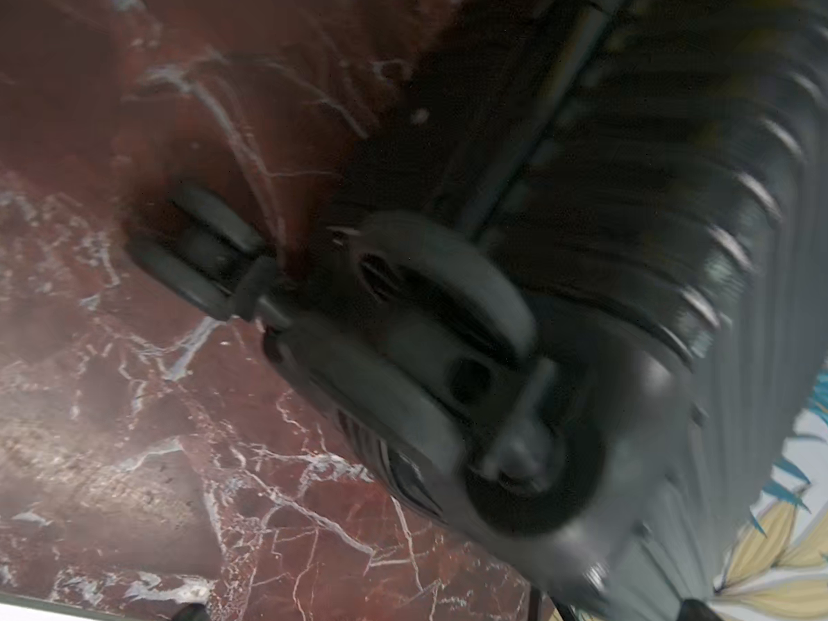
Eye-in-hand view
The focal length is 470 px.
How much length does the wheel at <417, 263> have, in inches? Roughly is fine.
2 in.
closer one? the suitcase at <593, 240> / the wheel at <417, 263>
The wheel.
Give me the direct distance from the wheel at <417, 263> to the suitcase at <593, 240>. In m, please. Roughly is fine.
0.07 m.
